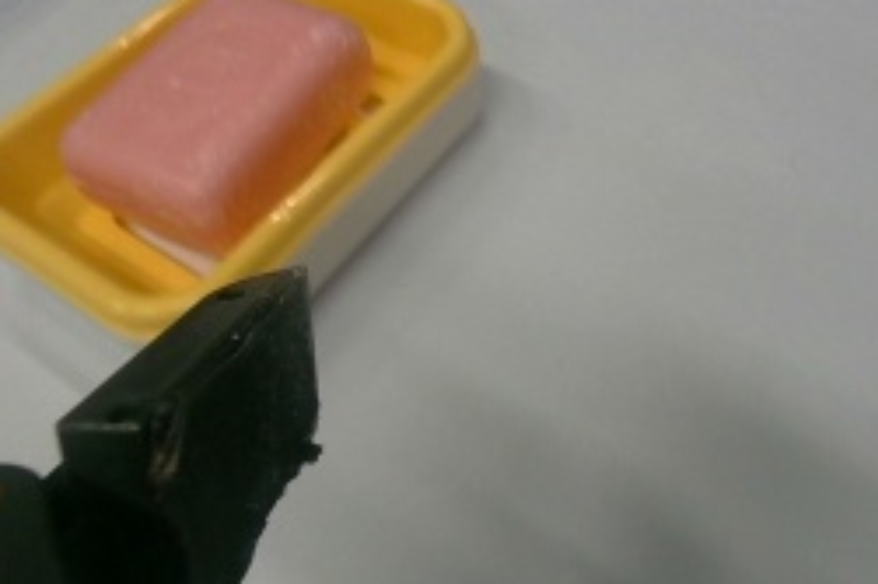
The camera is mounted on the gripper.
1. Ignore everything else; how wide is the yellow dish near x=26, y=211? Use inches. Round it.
Around 5 inches across.
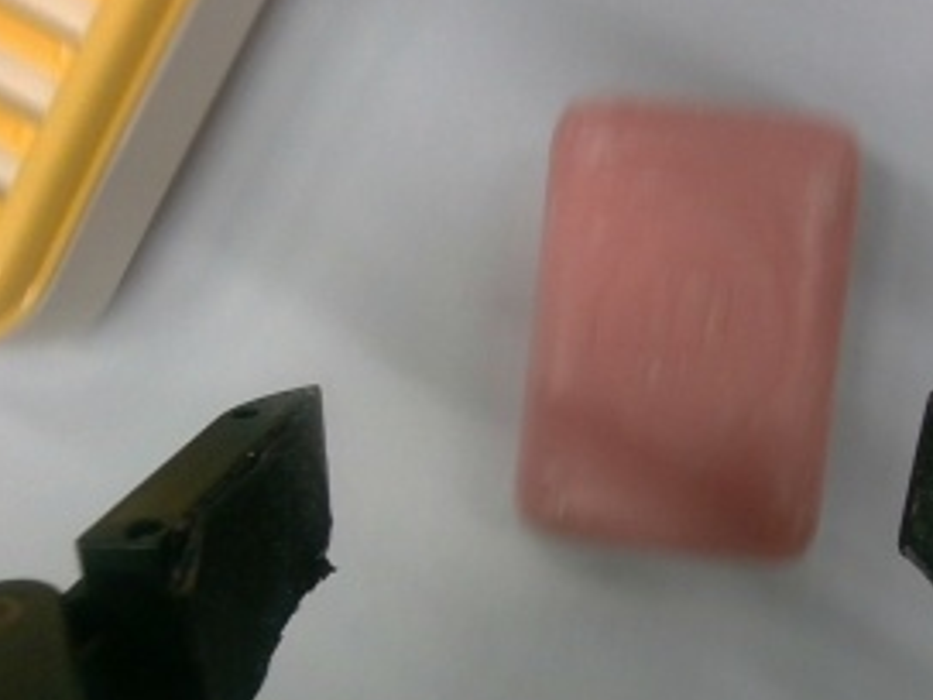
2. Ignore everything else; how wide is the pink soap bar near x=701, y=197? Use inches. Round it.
Around 2 inches across.
